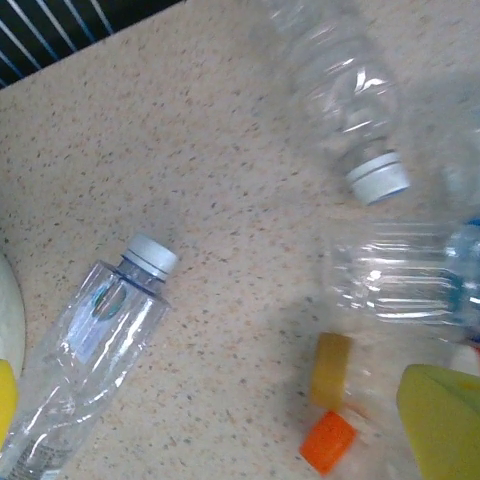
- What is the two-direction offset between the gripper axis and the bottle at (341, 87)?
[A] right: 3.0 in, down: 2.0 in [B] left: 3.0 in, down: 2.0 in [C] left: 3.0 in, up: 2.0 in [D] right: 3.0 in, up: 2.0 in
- [D] right: 3.0 in, up: 2.0 in
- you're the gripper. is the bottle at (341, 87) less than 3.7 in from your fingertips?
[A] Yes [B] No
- [B] No
